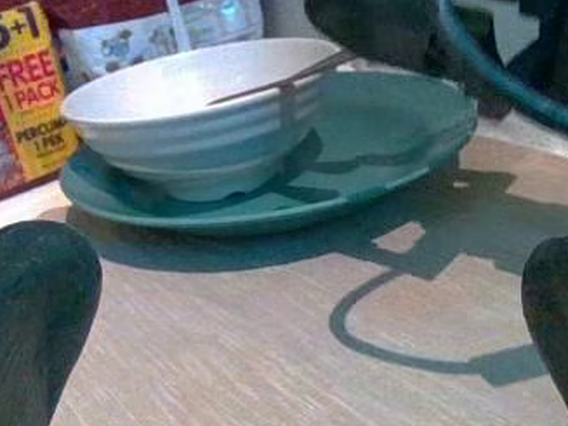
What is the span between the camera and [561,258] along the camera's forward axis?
94 mm

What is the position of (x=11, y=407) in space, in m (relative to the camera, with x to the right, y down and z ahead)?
(-0.029, 0.021, 0.074)

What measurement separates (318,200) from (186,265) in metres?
0.079

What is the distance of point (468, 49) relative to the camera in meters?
0.177

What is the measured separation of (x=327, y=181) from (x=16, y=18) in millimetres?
233

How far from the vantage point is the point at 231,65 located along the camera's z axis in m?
0.467

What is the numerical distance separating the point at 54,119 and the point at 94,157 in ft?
0.265

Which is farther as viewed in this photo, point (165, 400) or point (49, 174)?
point (49, 174)

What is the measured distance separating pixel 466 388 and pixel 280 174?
202 mm

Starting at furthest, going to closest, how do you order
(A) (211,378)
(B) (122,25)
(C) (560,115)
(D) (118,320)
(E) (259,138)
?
(B) (122,25), (E) (259,138), (D) (118,320), (A) (211,378), (C) (560,115)

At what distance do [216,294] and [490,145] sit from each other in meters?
0.195

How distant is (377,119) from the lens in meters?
0.443

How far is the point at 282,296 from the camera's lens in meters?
0.300

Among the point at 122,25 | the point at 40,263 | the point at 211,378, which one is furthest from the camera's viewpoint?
the point at 122,25

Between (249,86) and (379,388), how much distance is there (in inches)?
10.65

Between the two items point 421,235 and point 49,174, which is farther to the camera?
point 49,174

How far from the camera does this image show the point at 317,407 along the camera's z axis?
0.768ft

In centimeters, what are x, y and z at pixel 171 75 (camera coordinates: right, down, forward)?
(-7.5, -9.1, 46.4)

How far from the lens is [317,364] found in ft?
0.835

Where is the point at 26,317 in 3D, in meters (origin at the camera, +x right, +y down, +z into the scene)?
(-0.029, 0.012, 0.078)

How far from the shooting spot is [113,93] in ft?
1.418

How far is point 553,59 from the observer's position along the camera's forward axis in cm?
23.5

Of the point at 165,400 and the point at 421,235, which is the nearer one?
the point at 165,400
